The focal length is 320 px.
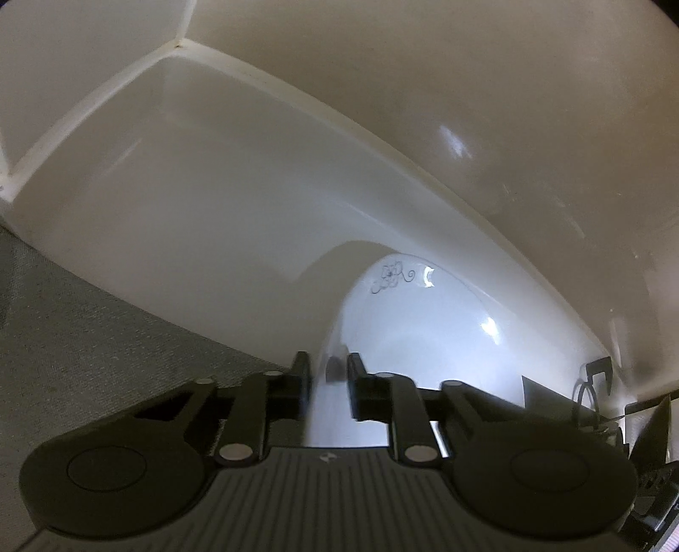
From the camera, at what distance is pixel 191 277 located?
0.491ft

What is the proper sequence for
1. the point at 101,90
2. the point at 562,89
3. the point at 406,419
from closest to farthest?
the point at 406,419, the point at 101,90, the point at 562,89

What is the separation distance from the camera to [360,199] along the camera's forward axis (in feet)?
0.74

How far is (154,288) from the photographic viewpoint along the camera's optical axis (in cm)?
13.7

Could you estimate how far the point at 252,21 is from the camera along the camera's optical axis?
0.466 ft

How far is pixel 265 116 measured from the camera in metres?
0.18

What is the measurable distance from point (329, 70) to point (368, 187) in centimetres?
8.7

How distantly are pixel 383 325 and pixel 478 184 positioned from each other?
13.1 centimetres

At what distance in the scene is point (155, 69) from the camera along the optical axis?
0.14 metres

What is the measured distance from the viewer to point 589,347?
0.36m

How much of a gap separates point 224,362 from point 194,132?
152mm

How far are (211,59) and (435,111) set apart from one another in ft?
0.49

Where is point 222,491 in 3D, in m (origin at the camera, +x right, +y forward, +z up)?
(-0.020, 0.047, -0.038)

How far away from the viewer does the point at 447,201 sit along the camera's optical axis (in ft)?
0.73

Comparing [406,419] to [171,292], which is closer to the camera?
[406,419]

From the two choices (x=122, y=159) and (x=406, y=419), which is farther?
(x=122, y=159)

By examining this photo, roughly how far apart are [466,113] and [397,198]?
0.08 metres

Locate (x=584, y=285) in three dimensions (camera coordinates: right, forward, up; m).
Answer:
(0.284, 0.276, -0.001)

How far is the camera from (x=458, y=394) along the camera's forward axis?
88 mm

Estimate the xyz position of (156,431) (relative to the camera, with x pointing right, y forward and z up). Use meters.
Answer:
(-0.042, 0.061, -0.035)

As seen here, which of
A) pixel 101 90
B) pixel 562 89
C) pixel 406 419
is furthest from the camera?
pixel 562 89

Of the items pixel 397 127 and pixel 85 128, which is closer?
pixel 85 128

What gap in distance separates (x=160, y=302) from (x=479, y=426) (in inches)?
5.51
